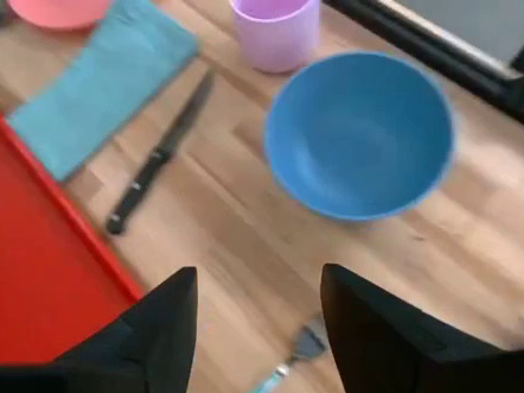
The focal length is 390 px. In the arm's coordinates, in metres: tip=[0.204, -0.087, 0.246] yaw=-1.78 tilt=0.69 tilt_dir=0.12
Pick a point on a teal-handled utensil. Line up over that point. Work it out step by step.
Teal-handled utensil: at (311, 346)
Spot straight below the gripper: (305, 315)
Offset right in the image ≈ 0.004 m
Offset up in the image ≈ -0.027 m
Image right, in the arm's axes = (cos(yaw), sin(yaw)) = (cos(-1.78), sin(-1.78)) = (-0.208, -0.978)
Image up, in the arm's axes = (-sin(yaw), cos(yaw)) = (0.978, -0.208)
Move = offset right · image right + offset up · image up = 0.004 · (-0.208, -0.978) + (-0.027) · (0.978, -0.208) = (-0.027, 0.002) m
New position = tip + move = (0.204, -0.087) + (-0.027, 0.002) = (0.177, -0.085) m
Length of the move = √((-0.027)² + 0.002²) = 0.027 m
Lined up before the move (within 0.02 m)? 0.027 ≥ 0.02, so no
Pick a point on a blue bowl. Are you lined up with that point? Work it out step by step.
Blue bowl: at (360, 131)
Spot straight below the gripper: (305, 315)
Offset right in the image ≈ 0.062 m
Offset up in the image ≈ 0.170 m
Image right, in the arm's axes = (cos(yaw), sin(yaw)) = (cos(-1.78), sin(-1.78)) = (-0.208, -0.978)
Image up, in the arm's axes = (-sin(yaw), cos(yaw)) = (0.978, -0.208)
Move = offset right · image right + offset up · image up = 0.062 · (-0.208, -0.978) + 0.170 · (0.978, -0.208) = (0.153, -0.096) m
New position = tip + move = (0.204, -0.087) + (0.153, -0.096) = (0.357, -0.183) m
Length of the move = √(0.153² + (-0.096)²) = 0.181 m
Lined up (within 0.02 m)? 0.181 ≥ 0.02, so no
